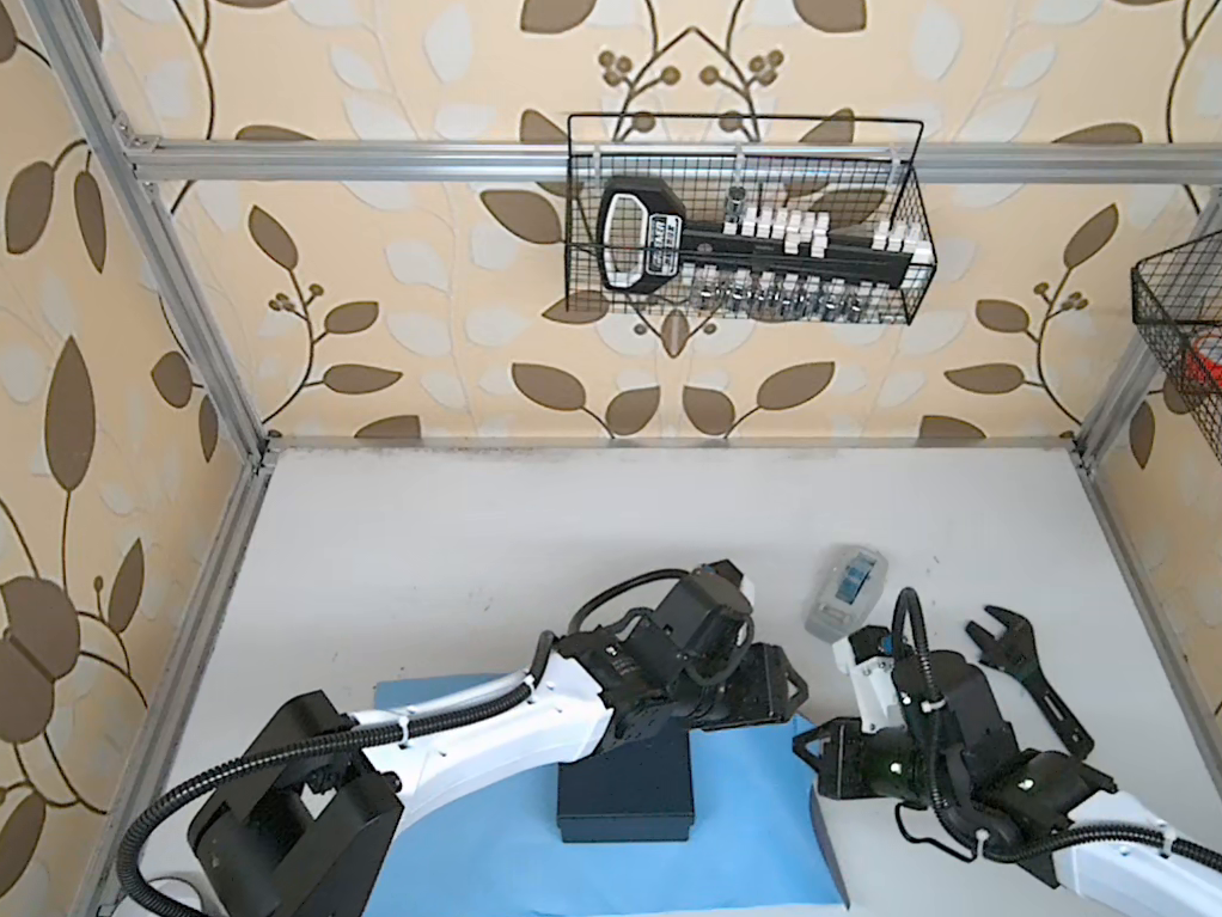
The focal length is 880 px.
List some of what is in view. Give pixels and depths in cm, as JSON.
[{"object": "dark blue gift box", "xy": [643, 792], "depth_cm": 84.2}, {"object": "black adjustable wrench", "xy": [1014, 649], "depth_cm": 100.4}, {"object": "grey tape dispenser", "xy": [849, 579], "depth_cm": 102.1}]
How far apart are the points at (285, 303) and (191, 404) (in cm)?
18.5
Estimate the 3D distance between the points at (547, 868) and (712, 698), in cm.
29.3
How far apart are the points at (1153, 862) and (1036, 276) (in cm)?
75.7
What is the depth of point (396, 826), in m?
0.464
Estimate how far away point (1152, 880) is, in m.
0.525
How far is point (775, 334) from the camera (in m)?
1.130
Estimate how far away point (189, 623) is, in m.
1.109
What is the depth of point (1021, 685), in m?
0.987
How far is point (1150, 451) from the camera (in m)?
1.151
